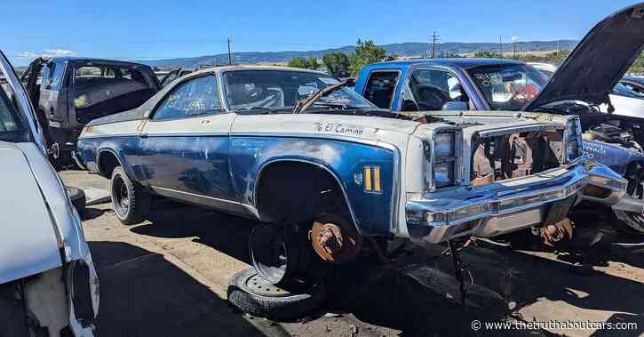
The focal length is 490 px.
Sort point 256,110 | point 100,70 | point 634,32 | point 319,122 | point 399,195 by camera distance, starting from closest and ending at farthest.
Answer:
point 399,195
point 319,122
point 256,110
point 634,32
point 100,70

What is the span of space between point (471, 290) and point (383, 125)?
1.76m

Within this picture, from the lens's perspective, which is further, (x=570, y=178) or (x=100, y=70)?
(x=100, y=70)

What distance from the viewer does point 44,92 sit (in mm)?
8312

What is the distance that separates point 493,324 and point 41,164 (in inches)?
116

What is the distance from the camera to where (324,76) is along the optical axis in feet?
16.2

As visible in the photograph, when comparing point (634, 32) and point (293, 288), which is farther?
point (634, 32)

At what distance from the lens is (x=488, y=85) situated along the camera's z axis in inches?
215

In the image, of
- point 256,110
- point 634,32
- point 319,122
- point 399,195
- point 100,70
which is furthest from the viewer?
point 100,70

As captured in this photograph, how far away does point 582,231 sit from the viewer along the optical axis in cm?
434

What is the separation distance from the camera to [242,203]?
3.79 meters

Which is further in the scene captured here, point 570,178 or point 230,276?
point 230,276

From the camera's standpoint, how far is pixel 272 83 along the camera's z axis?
4375 mm

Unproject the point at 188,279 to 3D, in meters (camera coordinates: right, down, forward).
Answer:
(-1.12, 0.93, 4.14)

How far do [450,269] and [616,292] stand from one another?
1.28 meters

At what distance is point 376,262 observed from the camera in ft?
14.6

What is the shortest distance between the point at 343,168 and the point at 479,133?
87 cm

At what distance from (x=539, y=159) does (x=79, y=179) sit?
739 centimetres

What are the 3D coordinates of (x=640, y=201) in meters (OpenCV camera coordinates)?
(2.70, 0.28, 4.18)

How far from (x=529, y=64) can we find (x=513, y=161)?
12.1 ft

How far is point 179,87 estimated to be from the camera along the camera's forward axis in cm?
482

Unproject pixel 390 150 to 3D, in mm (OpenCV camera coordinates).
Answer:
(387, -101, 2799)

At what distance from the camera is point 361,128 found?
9.86ft
